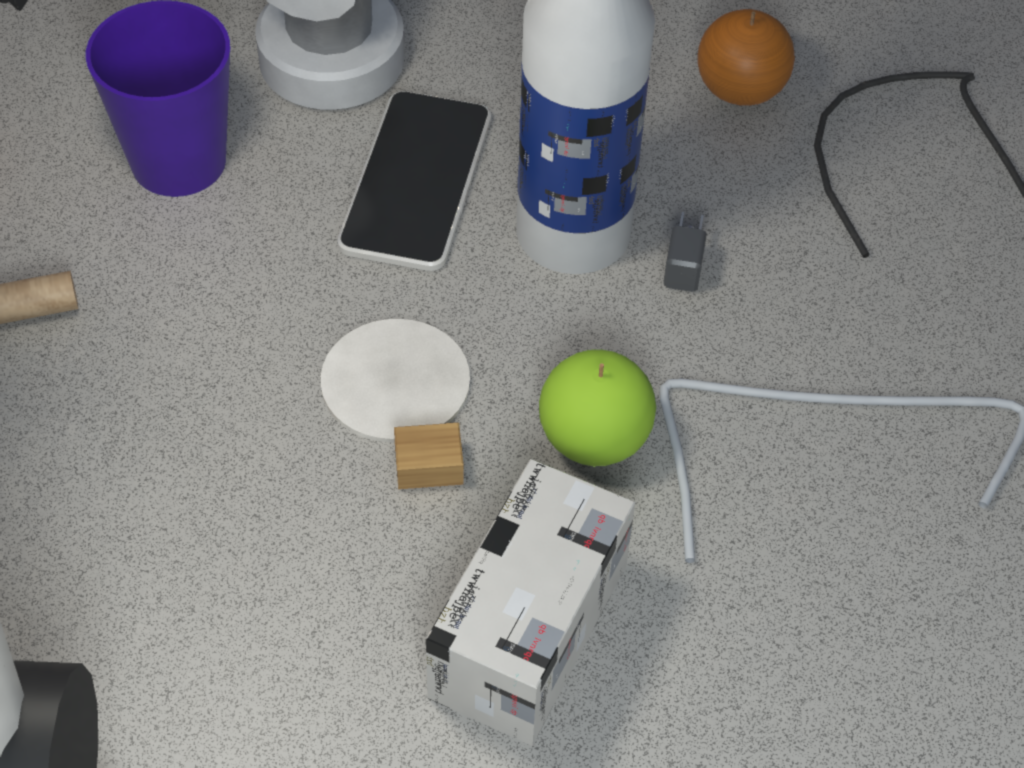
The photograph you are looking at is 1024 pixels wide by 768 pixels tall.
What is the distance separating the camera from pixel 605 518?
0.985m

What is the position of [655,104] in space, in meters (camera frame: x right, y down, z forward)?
(0.100, -0.195, 1.269)

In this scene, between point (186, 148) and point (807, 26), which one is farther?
point (807, 26)

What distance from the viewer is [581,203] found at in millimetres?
1121

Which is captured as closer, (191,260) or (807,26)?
(191,260)

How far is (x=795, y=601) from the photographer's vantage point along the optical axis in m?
1.036

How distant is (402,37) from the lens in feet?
4.132

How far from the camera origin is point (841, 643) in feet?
3.350

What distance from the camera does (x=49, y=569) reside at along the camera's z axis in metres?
1.038

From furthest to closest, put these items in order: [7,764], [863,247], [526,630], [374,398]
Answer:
[863,247]
[374,398]
[526,630]
[7,764]

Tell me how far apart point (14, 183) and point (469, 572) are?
46.1 cm

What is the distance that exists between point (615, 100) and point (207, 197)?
30.7 centimetres

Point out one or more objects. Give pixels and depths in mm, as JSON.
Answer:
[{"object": "plug", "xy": [685, 257], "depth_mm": 1149}, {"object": "phone", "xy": [415, 181], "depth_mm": 1210}]

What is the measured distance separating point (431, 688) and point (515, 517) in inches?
4.05

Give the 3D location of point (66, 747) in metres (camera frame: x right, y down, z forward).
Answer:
(-0.195, 0.159, 0.797)

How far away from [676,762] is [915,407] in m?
0.286

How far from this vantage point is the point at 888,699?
3.285 ft

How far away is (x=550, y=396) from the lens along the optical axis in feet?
3.464
